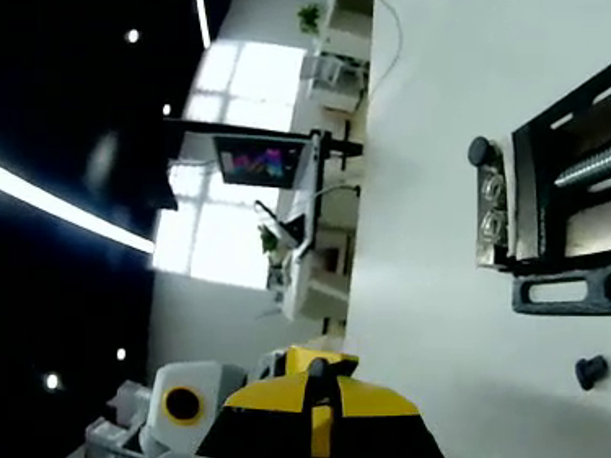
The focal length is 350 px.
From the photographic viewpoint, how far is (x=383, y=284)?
0.51 meters

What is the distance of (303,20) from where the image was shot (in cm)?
368.3

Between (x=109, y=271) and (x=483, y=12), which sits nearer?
(x=483, y=12)

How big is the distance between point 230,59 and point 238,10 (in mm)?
954

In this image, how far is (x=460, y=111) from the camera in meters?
0.33

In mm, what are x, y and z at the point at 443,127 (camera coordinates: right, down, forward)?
(162, -117, 370)

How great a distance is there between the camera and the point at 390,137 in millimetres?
586

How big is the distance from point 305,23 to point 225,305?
3.72 metres

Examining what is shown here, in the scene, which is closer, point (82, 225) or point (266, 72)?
point (82, 225)

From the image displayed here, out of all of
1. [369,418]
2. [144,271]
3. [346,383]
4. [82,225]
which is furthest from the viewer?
[144,271]

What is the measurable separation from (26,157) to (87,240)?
3.964 feet

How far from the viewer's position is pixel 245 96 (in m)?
4.57

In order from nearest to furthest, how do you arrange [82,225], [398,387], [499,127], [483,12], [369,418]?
[369,418] < [499,127] < [483,12] < [398,387] < [82,225]

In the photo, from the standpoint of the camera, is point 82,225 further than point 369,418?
Yes

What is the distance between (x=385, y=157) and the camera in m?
0.59

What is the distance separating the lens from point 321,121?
15.553ft

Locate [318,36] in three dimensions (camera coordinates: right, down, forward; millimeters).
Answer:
(151, -2357, 3778)

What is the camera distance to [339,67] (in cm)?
393.3

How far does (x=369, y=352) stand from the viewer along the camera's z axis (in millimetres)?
518

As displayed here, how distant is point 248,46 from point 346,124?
6.267ft

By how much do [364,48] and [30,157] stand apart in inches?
139.71

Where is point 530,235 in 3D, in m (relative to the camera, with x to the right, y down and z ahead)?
(0.118, 0.005, 0.154)

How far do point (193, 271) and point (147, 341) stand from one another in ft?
4.00
